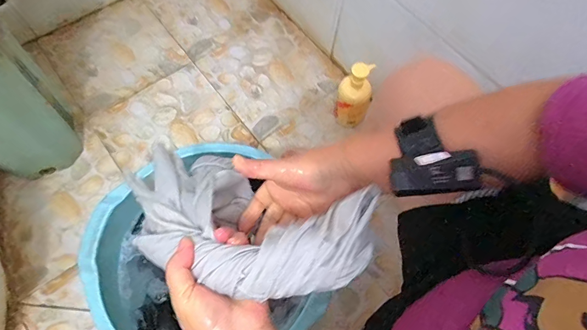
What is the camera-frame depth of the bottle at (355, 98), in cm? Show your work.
Edge pixels: (360, 61), (350, 127)
Actual span across the view ~ 15.3 cm
Apparent span = sqrt((360 - 350)**2 + (127 - 61)**2) = 67 px
Focal length ~ 360 px
Distance from the camera = focal length * actual span / apparent span = 360 * 15.3 / 67 = 82.2 cm
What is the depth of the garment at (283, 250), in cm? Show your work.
Edge pixels: (131, 190), (374, 240)
Actual span across the view ~ 24.3 cm
Apparent span = sqrt((374 - 131)**2 + (240 - 190)**2) = 248 px
Distance from the camera = focal length * actual span / apparent span = 360 * 24.3 / 248 = 35.3 cm
